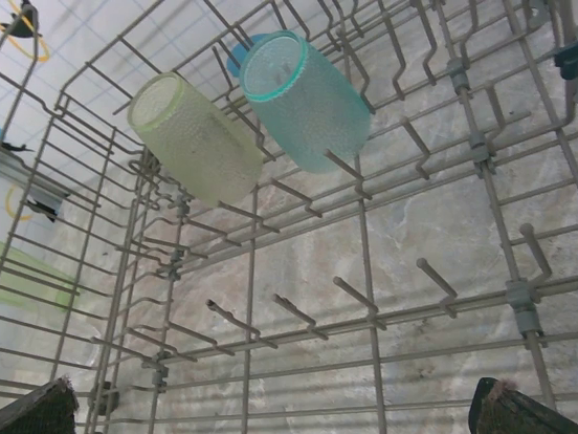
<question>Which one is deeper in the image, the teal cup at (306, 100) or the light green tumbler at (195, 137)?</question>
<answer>the light green tumbler</answer>
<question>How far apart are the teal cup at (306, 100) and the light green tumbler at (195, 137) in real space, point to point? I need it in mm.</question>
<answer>Around 99 mm, point to point.</answer>
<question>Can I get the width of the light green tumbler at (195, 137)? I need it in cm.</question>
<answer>About 6.9 cm.</answer>
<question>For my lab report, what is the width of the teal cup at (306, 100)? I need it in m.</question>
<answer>Approximately 0.066 m.</answer>
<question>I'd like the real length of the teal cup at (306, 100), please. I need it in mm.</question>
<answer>I'd put the teal cup at (306, 100) at 113 mm.</answer>
